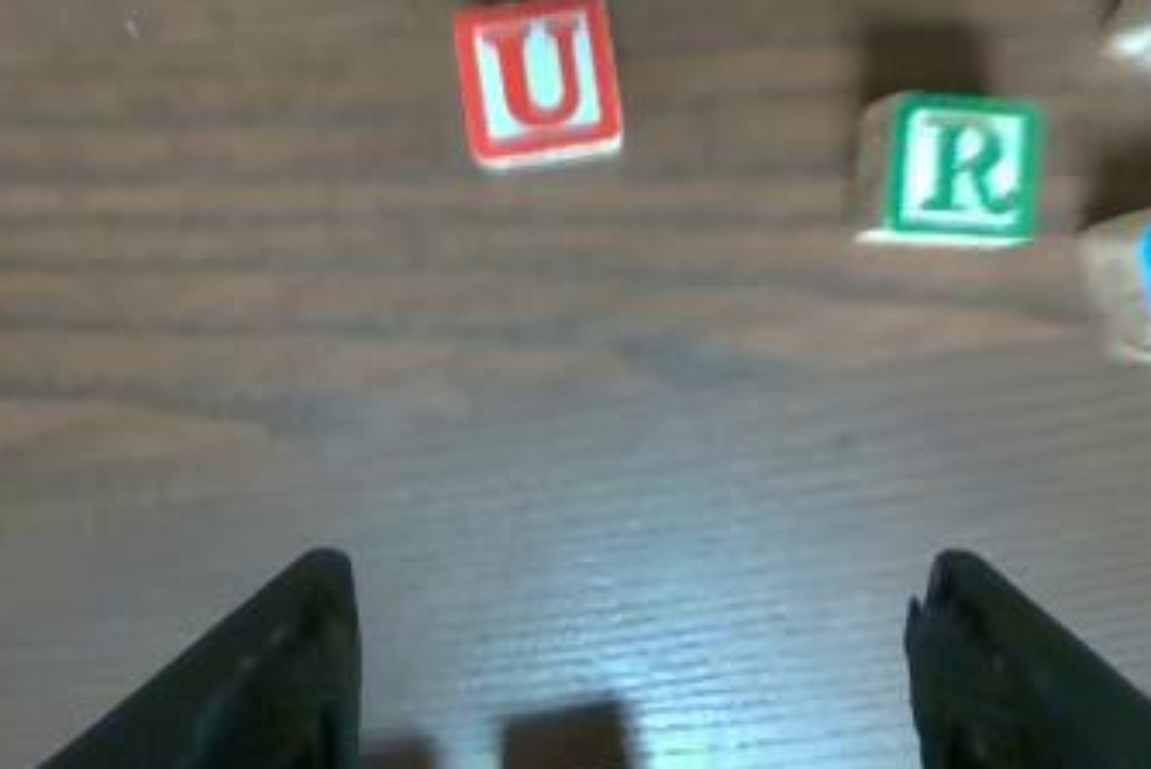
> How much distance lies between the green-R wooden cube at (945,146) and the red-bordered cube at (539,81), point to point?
8.1 cm
